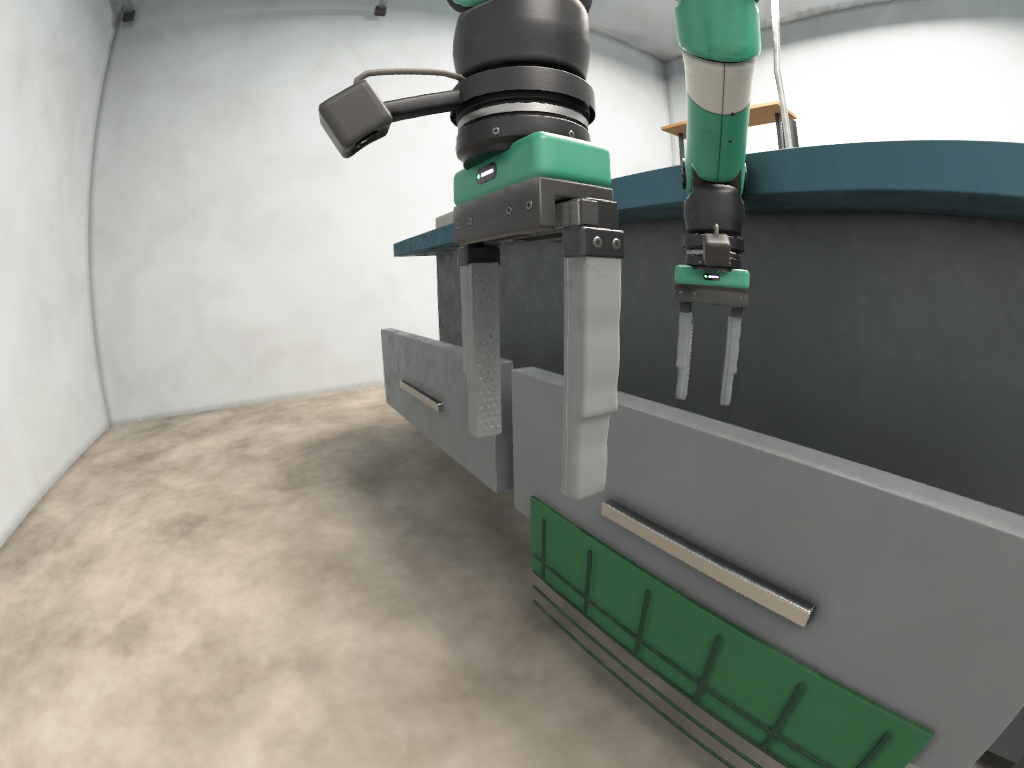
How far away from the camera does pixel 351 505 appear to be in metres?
1.176

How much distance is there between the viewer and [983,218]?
10.17 inches

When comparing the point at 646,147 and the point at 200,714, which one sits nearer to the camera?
the point at 200,714

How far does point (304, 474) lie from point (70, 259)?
1709 millimetres

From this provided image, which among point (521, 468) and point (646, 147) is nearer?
point (521, 468)

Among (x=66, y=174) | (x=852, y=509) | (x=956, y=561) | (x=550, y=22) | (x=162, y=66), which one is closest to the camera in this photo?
(x=550, y=22)

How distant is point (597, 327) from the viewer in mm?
164

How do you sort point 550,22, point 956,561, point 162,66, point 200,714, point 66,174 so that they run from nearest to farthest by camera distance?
point 550,22
point 956,561
point 200,714
point 66,174
point 162,66

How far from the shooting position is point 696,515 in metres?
0.408

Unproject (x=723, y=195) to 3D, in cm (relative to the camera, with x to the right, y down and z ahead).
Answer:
(21.6, -19.2, 39.2)

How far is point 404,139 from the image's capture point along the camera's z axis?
2383mm

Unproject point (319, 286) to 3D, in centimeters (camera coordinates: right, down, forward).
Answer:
(-109.0, -55.2, 232.5)

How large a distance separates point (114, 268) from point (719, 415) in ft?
9.007

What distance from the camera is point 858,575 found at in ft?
0.843

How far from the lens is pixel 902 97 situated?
1.689 metres

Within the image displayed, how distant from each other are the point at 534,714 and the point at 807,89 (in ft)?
12.660

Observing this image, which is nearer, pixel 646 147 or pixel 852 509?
pixel 852 509

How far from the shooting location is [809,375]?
49.7cm

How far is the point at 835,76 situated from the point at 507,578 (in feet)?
12.136

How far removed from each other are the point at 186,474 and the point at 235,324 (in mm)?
1095

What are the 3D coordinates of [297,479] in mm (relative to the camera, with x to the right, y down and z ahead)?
(-704, 313, 1326)

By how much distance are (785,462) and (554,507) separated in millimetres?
374

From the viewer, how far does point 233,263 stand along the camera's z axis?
2.040 meters
